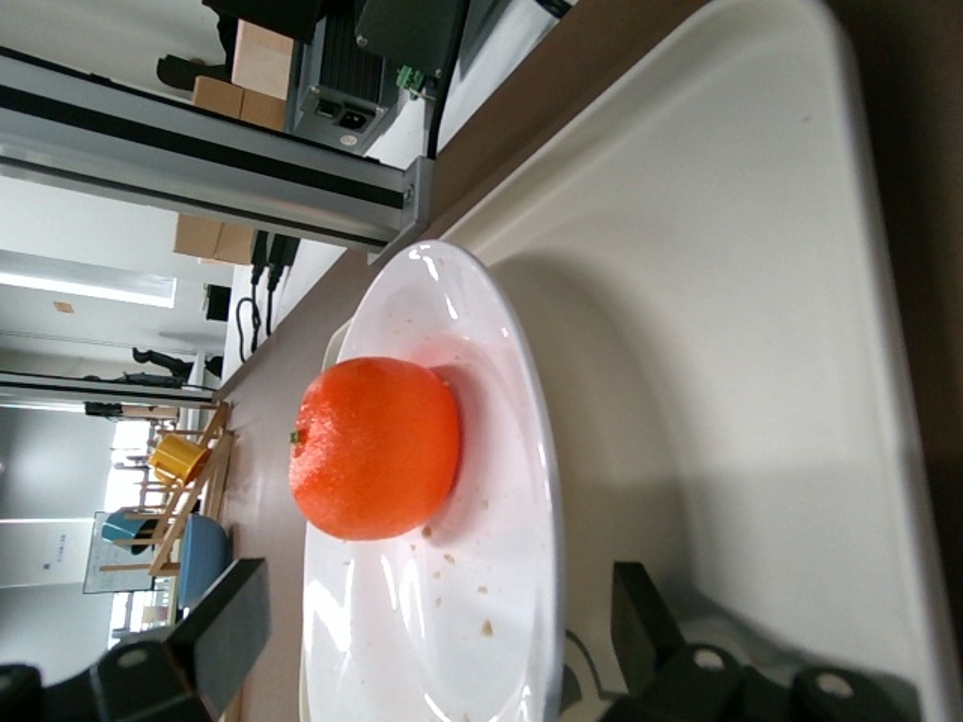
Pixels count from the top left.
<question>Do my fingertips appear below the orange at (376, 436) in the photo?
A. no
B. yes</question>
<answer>B</answer>
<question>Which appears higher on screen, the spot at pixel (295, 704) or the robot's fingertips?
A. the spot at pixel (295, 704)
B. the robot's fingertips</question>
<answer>B</answer>
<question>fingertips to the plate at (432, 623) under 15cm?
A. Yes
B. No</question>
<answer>A</answer>
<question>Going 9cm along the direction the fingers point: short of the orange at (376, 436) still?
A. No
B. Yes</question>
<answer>A</answer>
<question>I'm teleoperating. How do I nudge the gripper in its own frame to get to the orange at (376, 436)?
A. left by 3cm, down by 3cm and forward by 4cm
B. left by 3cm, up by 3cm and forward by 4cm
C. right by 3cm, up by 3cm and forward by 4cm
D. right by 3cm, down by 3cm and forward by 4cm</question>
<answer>B</answer>
